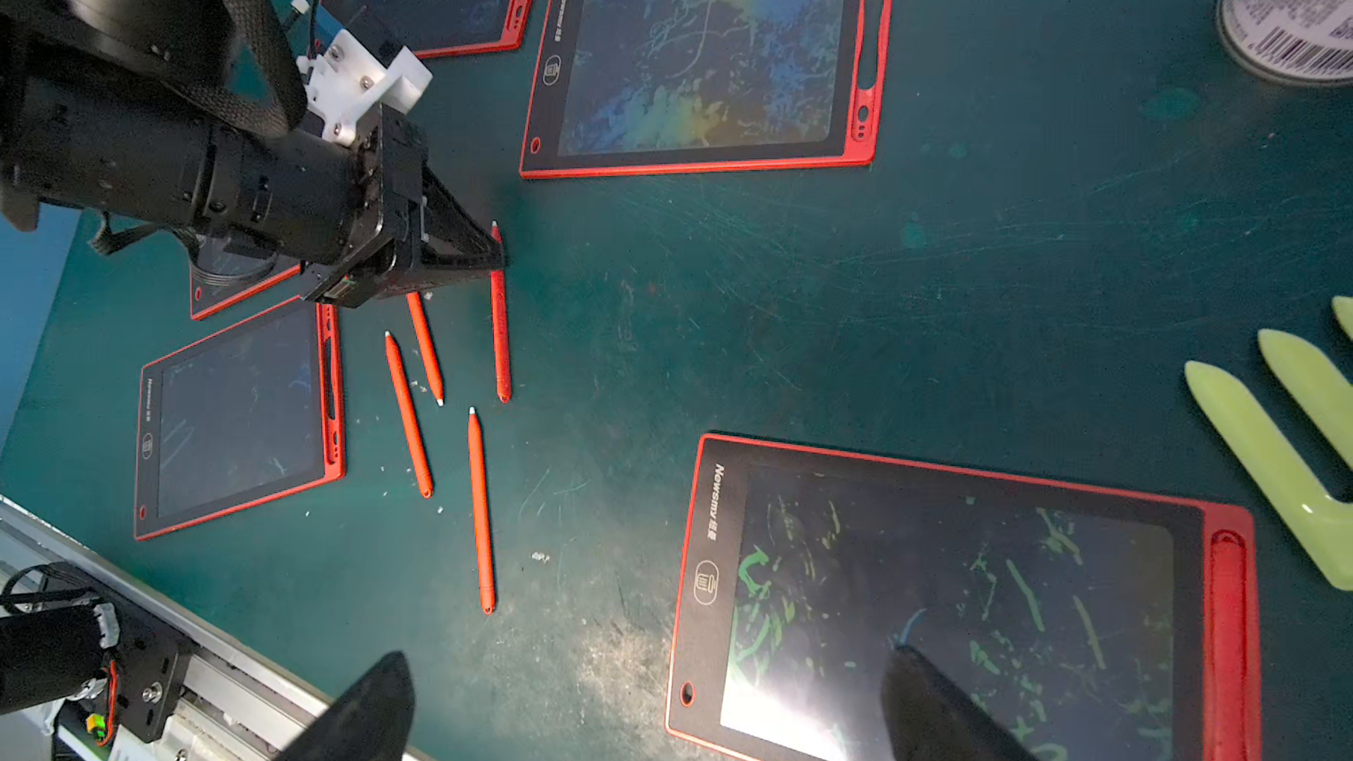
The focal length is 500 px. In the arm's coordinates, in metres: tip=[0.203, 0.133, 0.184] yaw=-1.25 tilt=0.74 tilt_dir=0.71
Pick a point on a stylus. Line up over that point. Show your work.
Stylus: pixel (394, 352)
Going straight down, the gripper lands at: (753, 578)
Offset right in the image ≈ -0.245 m
Offset up in the image ≈ 0.134 m
Image right, in the arm's axes = (cos(yaw), sin(yaw)) = (cos(-1.25), sin(-1.25)) = (0.315, -0.949)
Image up, in the arm's axes = (-sin(yaw), cos(yaw)) = (0.949, 0.315)
Move = offset right * image right + offset up * image up = -0.245 * (0.315, -0.949) + 0.134 * (0.949, 0.315) = (0.050, 0.275) m
New position = tip + move = (0.203, 0.133) + (0.050, 0.275) = (0.253, 0.408) m
Distance to move = sqrt(0.050^2 + 0.275^2) = 0.280 m
Lined up to begin with (within 0.02 m)? 0.280 >= 0.02, so no
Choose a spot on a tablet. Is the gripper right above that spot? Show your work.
Tablet: pixel (240, 402)
Going straight down, the gripper lands at: (753, 578)
Offset right in the image ≈ -0.400 m
Offset up in the image ≈ 0.110 m
Image right, in the arm's axes = (cos(yaw), sin(yaw)) = (cos(-1.25), sin(-1.25)) = (0.315, -0.949)
Image up, in the arm's axes = (-sin(yaw), cos(yaw)) = (0.949, 0.315)
Move = offset right * image right + offset up * image up = -0.400 * (0.315, -0.949) + 0.110 * (0.949, 0.315) = (-0.022, 0.414) m
New position = tip + move = (0.203, 0.133) + (-0.022, 0.414) = (0.181, 0.547) m
Distance to move = sqrt((-0.022)^2 + 0.414^2) = 0.415 m
Lined up (within 0.02 m)? 0.415 >= 0.02, so no
